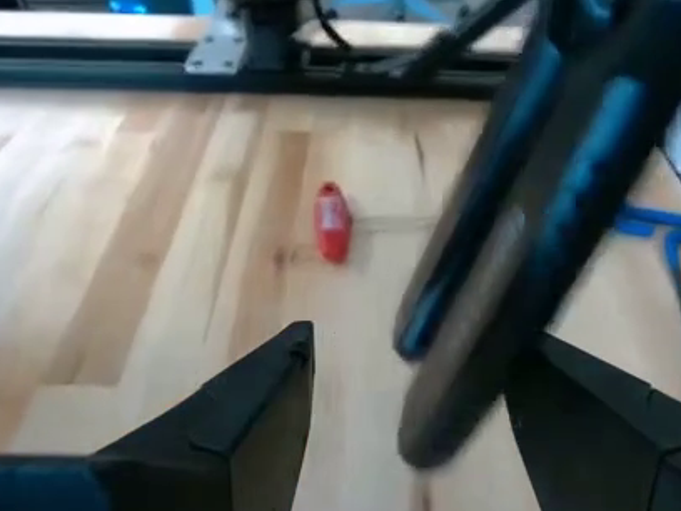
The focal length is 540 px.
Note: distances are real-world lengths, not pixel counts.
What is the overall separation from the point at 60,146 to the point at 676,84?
509mm

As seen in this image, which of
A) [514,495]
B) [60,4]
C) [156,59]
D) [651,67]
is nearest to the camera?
[651,67]

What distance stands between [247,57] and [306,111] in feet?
0.269

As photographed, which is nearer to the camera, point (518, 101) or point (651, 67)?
point (651, 67)

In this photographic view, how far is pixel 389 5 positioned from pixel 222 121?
2.321m

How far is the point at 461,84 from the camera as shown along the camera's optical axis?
521mm

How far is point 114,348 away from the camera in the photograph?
1.088 feet

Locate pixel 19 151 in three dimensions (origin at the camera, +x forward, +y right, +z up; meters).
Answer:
(0.475, -0.276, 0.090)

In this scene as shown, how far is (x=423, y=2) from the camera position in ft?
8.477

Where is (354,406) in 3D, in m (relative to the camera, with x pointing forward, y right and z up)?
(0.302, 0.008, -0.084)

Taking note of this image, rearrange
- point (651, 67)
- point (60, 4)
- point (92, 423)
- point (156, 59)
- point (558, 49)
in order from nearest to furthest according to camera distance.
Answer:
point (651, 67), point (558, 49), point (92, 423), point (156, 59), point (60, 4)

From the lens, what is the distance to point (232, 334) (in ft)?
1.108

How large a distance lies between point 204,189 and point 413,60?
23.5cm

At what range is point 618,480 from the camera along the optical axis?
65 millimetres

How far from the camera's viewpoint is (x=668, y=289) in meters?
0.359

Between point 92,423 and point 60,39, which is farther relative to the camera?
point 60,39

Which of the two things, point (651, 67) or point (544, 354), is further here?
point (544, 354)

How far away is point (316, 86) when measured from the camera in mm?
532

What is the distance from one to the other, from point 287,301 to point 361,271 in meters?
0.055

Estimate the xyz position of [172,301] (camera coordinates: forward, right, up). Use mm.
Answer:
(356, -108, -30)

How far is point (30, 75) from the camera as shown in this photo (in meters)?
0.546

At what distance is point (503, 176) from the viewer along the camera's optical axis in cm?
9.6

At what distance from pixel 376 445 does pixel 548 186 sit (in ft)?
0.787
